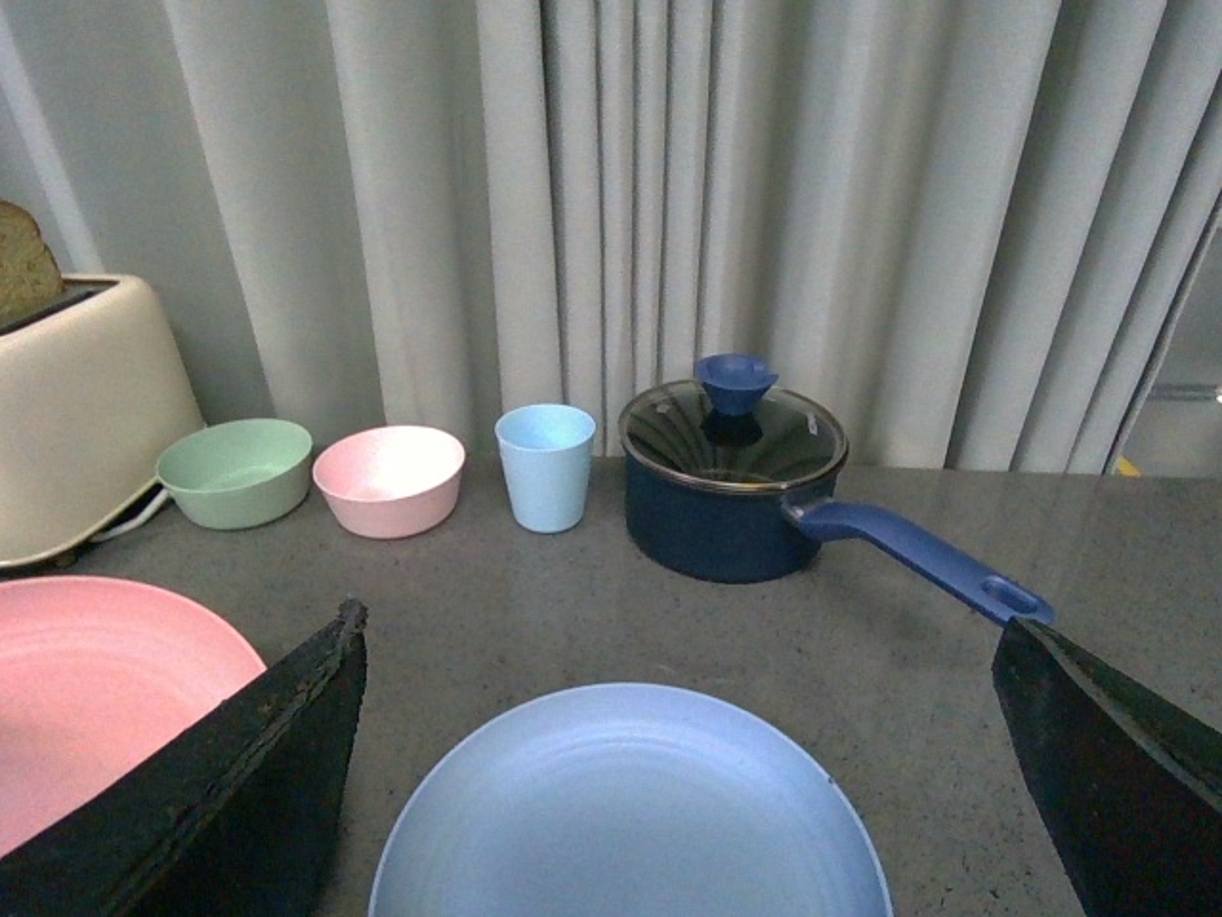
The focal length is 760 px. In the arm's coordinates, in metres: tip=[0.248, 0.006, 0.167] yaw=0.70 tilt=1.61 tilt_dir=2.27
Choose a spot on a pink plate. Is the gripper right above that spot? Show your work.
Pink plate: at (111, 663)
Where the gripper would land: below the image
Error right in the image: about -0.292 m
Error up in the image: about 0.239 m
Image right, in the arm's axes = (cos(yaw), sin(yaw)) = (cos(0.70), sin(0.70)) = (0.765, 0.644)
Image up, in the arm's axes = (-sin(yaw), cos(yaw)) = (-0.644, 0.765)
Move = error right * image right + error up * image up = -0.292 * (0.765, 0.644) + 0.239 * (-0.644, 0.765) = (-0.377, -0.005) m
New position = tip + move = (0.248, 0.006) + (-0.377, -0.005) = (-0.129, 0.001) m
Distance to move = sqrt((-0.377)^2 + (-0.005)^2) = 0.377 m
Lined up (within 0.02 m)? 0.377 >= 0.02, so no
